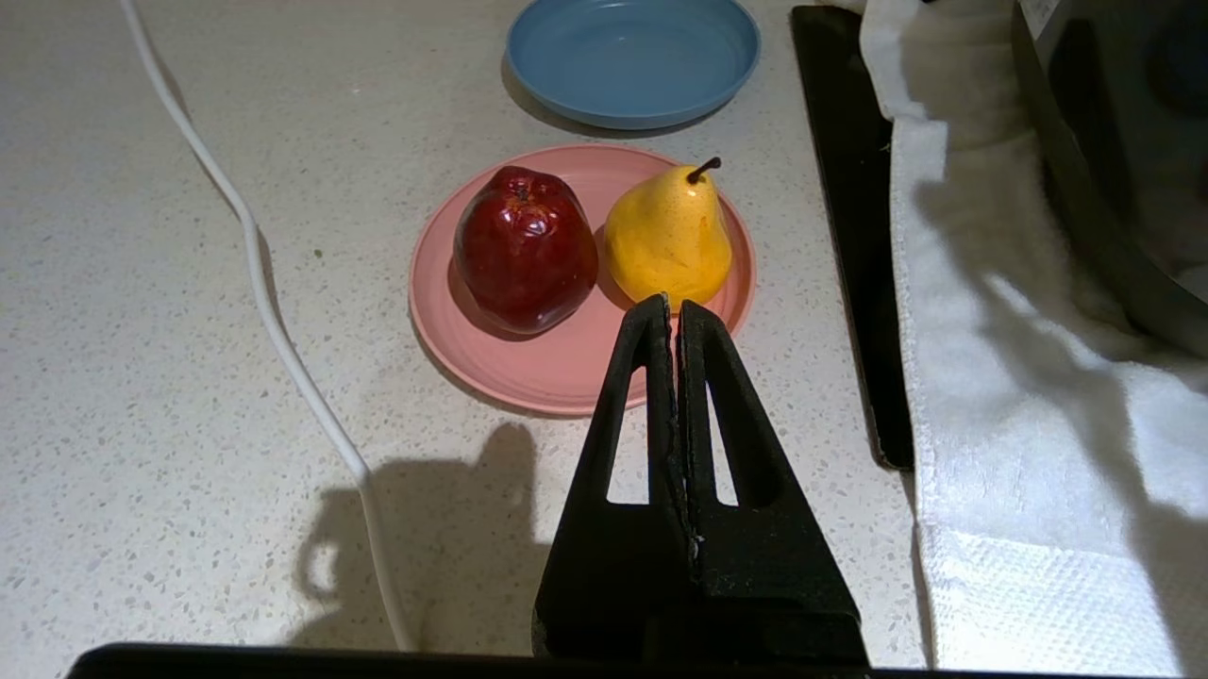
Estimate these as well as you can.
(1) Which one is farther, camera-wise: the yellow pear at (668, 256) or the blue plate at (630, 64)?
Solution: the blue plate
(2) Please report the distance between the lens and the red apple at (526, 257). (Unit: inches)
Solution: ~10 in
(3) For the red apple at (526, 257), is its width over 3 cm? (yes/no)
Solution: yes
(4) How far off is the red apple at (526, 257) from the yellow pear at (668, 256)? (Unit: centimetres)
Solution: ~7 cm
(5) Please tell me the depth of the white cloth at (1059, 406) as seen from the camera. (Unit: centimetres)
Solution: ~30 cm
